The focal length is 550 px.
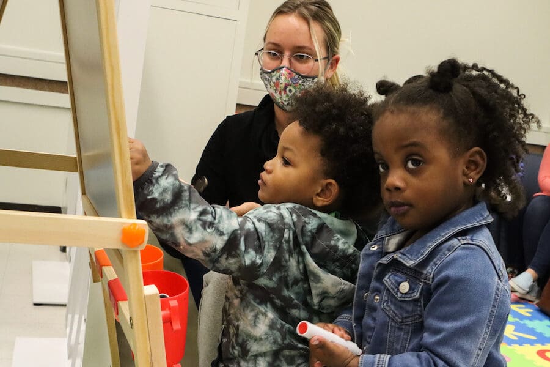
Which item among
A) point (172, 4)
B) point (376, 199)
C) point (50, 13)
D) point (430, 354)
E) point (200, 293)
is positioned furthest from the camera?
point (50, 13)

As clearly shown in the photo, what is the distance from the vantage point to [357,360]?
2.59ft

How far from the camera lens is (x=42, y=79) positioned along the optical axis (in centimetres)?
289

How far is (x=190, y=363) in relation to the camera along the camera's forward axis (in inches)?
51.8

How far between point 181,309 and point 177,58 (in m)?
1.17

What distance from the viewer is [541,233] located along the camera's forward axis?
2.93 metres

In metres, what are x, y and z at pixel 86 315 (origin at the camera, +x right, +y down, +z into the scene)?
(-0.46, 0.32, 1.35)

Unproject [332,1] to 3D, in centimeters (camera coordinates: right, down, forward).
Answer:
(32, -102, 307)

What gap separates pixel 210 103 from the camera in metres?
2.02

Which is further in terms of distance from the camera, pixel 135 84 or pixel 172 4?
pixel 172 4

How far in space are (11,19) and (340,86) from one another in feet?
7.69

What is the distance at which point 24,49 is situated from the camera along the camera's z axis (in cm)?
279

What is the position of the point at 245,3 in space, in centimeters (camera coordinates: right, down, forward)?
(-10, -64, 194)

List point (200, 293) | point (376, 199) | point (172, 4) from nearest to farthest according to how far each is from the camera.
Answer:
point (376, 199) → point (200, 293) → point (172, 4)

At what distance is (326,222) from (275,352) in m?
0.22

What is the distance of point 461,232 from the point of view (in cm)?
78

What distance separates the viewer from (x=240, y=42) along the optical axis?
198cm

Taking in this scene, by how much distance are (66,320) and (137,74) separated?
3.64 feet

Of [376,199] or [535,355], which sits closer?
[376,199]

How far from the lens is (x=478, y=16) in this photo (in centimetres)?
337

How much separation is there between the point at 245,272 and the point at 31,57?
97.2 inches

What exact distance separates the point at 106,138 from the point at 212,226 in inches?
7.3

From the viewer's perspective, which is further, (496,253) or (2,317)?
(2,317)
